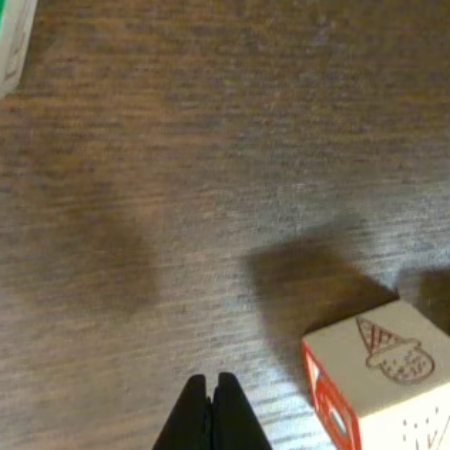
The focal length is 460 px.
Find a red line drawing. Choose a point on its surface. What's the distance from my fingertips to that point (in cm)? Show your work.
Where the fingertips would meet: at (211, 398), depth ~ 9.5 cm
Red line drawing: at (400, 359), depth ~ 10.6 cm
Forward = object depth - fingertip depth = 10.6 - 9.5 = 1.1 cm
Right of the fingertips ~ 4.3 cm
Down from the fingertips ~ -0.5 cm
Straight-line distance = sqrt(forward**2 + right**2 + down**2) = sqrt(1.1**2 + 4.3**2 + (-0.5)**2) = 4.5 cm
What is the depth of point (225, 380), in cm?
8.8
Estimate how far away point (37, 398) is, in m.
0.11
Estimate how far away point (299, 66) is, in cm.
9.5
